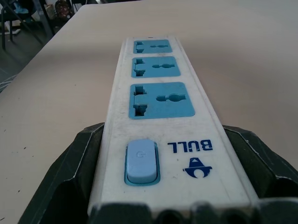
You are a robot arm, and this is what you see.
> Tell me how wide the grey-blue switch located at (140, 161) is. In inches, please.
0.4 inches
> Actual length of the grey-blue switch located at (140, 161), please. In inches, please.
0.7 inches
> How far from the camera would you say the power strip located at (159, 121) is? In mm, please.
86 millimetres
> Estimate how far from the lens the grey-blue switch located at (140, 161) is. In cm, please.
6.7 centimetres
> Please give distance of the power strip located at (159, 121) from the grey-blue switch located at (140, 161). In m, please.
0.025 metres
